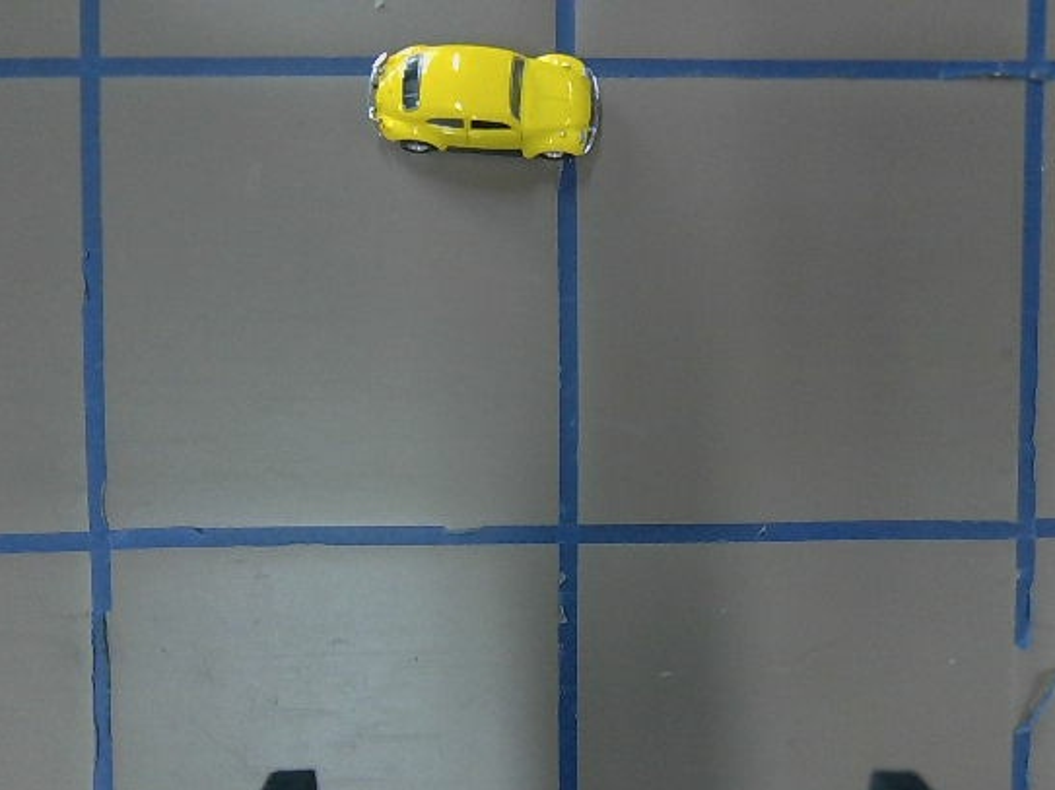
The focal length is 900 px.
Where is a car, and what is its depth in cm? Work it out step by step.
Position in the image: (465, 98)
Endpoints: (367, 95), (598, 106)
Span in the image = √((598 − 367)² + (106 − 95)²) = 231 px
Real span ≈ 11.4 cm
Distance from the camera = focal length × real span / span in the image = 900 × 11.4 / 231 = 44.4 cm
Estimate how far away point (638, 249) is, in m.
0.465
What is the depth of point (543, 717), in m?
0.470
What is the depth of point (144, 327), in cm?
45.8
